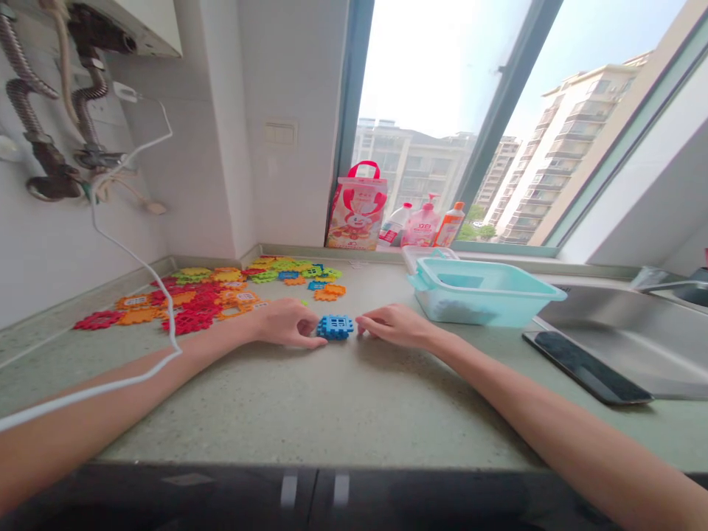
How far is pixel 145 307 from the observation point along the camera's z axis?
0.417 m

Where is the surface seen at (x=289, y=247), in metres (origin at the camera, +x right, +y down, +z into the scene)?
(-0.217, -0.081, 0.746)

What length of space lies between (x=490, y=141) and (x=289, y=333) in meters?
0.886

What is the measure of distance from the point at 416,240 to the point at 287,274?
0.458 meters

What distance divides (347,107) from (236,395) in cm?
87.9

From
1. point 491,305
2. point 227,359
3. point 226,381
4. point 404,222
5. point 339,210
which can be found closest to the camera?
point 226,381

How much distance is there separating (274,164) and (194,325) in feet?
1.795

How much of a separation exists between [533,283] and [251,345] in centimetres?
55.7

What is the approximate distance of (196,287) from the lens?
0.490 meters

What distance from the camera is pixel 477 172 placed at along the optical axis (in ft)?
2.464

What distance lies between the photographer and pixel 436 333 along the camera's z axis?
0.345 meters

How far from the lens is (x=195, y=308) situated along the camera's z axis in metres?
0.418

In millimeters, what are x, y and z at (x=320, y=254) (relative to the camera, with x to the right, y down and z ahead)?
(-114, -48, 751)

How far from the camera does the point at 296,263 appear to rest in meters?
0.675

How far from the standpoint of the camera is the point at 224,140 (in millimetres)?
445

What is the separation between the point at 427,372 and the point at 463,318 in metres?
0.177

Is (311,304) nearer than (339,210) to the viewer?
Yes

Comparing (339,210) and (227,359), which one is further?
(339,210)

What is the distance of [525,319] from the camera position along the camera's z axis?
0.476 m

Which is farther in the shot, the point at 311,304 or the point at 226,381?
the point at 311,304

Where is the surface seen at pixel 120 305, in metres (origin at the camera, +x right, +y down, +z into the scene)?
(-0.455, 0.102, 0.414)

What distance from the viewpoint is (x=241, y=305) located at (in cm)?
45.1

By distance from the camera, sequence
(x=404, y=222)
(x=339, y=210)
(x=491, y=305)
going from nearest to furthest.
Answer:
(x=491, y=305), (x=339, y=210), (x=404, y=222)
